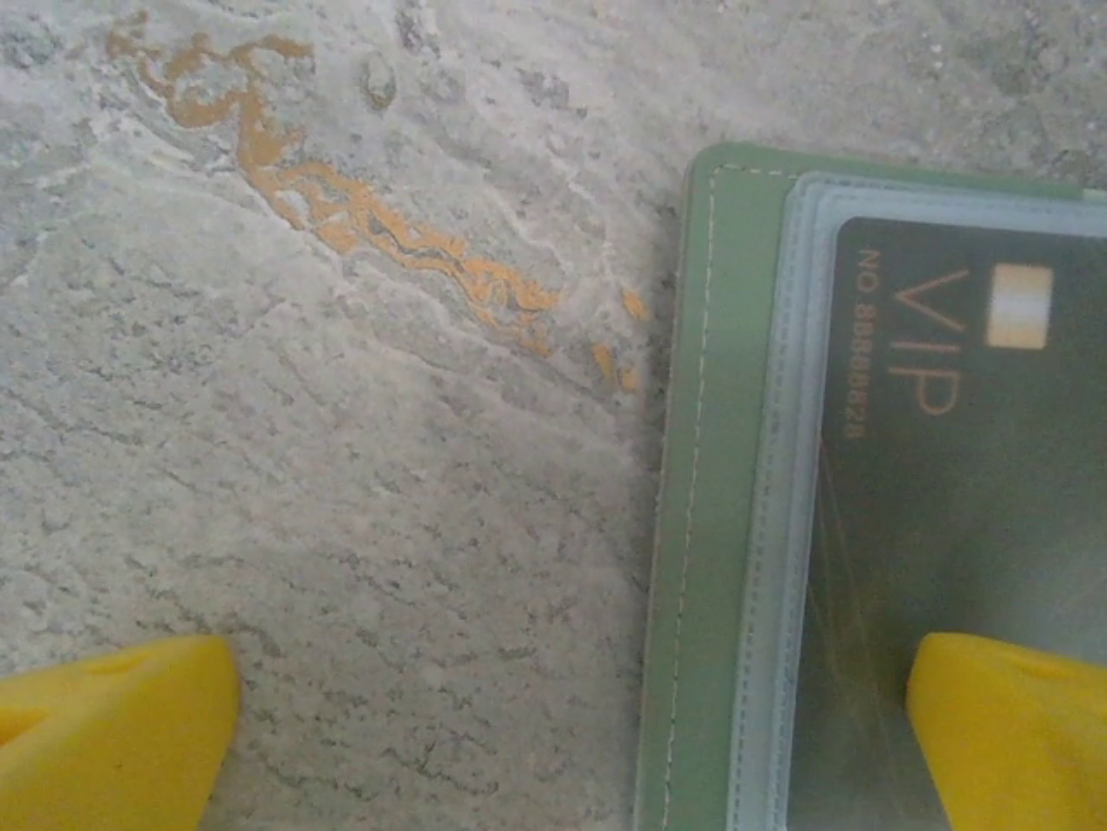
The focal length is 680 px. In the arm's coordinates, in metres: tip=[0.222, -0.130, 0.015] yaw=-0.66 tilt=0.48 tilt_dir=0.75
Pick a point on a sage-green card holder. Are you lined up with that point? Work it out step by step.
Sage-green card holder: pixel (886, 466)
Spot straight below the gripper: (568, 661)
Offset right in the picture: about 0.041 m
Offset up in the picture: about 0.028 m
Picture right, in the arm's axes = (cos(yaw), sin(yaw)) = (cos(-0.66), sin(-0.66)) = (0.790, -0.613)
Picture up, in the arm's axes = (-sin(yaw), cos(yaw)) = (0.613, 0.790)
Move = offset right * picture right + offset up * picture up = 0.041 * (0.790, -0.613) + 0.028 * (0.613, 0.790) = (0.050, -0.003) m
Goal = tip + move = (0.222, -0.130) + (0.050, -0.003) = (0.272, -0.133) m
Distance to move = sqrt(0.050^2 + (-0.003)^2) = 0.050 m
Lined up (within 0.02 m)? 0.050 >= 0.02, so no
